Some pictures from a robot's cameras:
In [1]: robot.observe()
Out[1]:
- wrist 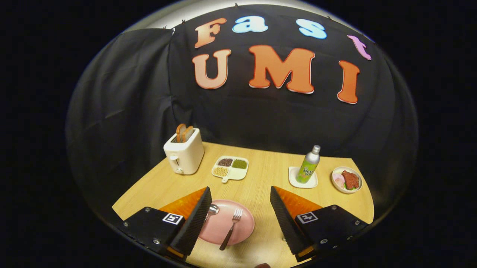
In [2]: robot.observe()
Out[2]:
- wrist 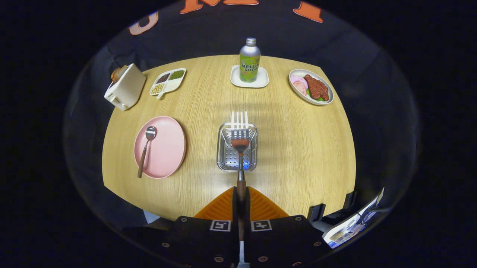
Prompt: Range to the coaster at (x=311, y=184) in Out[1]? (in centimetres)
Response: 43.3

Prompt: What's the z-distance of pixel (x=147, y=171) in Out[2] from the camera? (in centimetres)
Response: 28.6

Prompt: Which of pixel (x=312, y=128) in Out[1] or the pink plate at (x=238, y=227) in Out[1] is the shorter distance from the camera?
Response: pink plate at (x=238, y=227) in Out[1]

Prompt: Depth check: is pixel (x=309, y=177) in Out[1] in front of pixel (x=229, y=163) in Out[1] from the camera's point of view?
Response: Yes.

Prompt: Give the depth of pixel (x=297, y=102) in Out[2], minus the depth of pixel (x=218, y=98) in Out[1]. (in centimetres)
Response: -37.7

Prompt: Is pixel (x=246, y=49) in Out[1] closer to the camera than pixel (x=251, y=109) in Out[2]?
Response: No.

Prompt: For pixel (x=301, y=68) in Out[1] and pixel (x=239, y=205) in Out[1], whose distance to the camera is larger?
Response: pixel (x=301, y=68) in Out[1]

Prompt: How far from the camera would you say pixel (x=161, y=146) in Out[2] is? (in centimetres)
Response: 32.2

